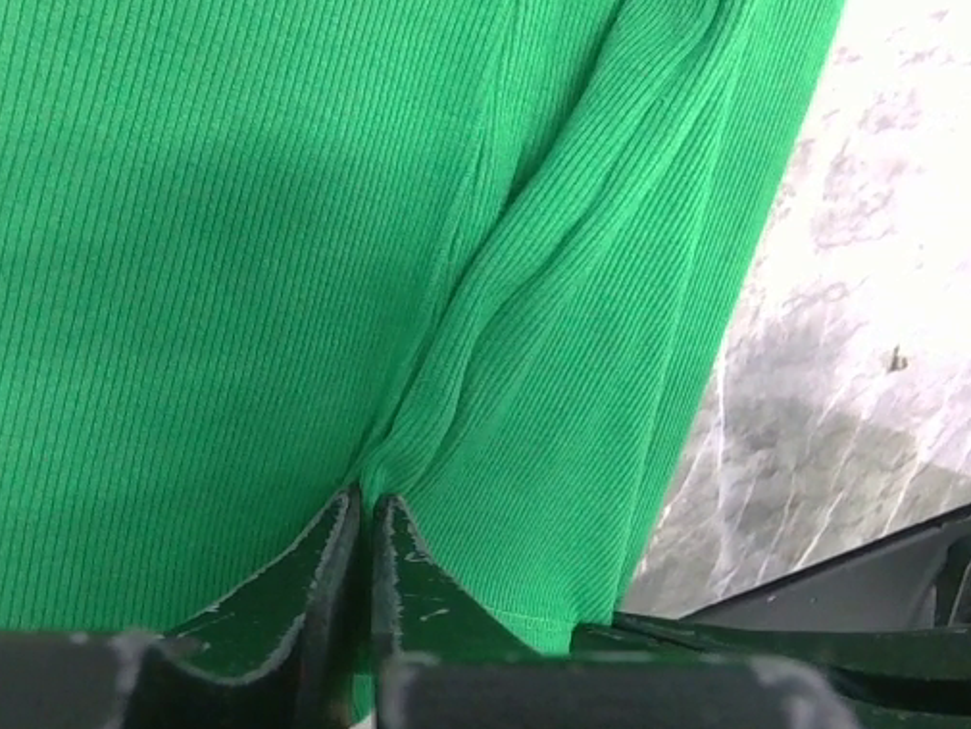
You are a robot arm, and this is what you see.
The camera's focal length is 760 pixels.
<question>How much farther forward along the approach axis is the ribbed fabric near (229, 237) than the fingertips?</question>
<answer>Roughly 0.020 m</answer>
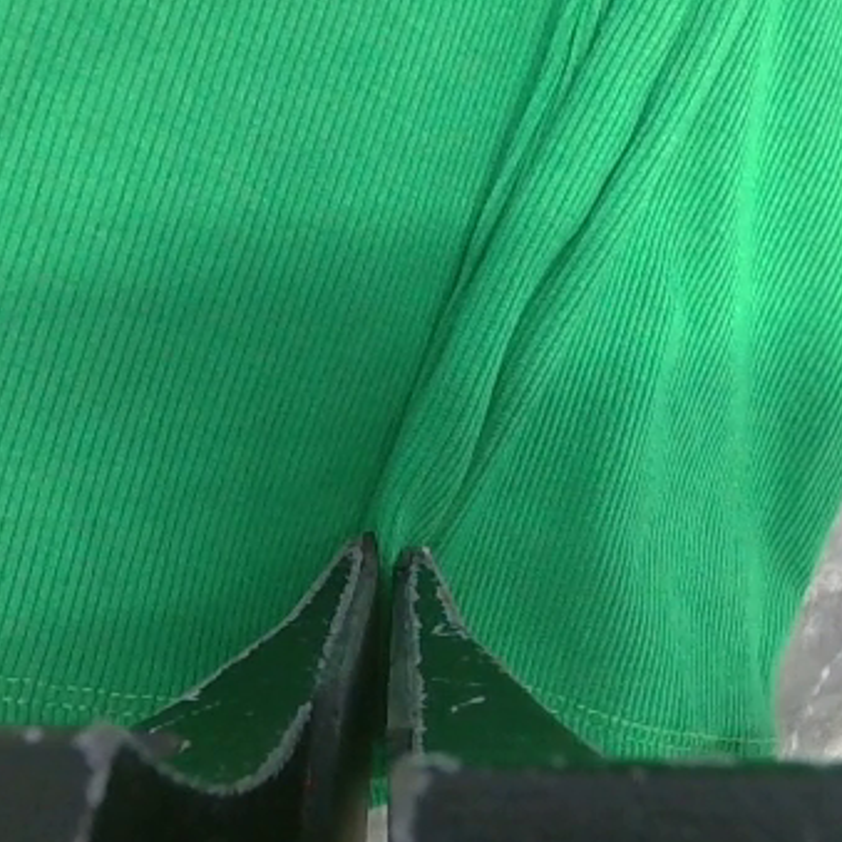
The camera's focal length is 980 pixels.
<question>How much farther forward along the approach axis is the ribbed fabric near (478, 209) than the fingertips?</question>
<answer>Roughly 0.042 m</answer>
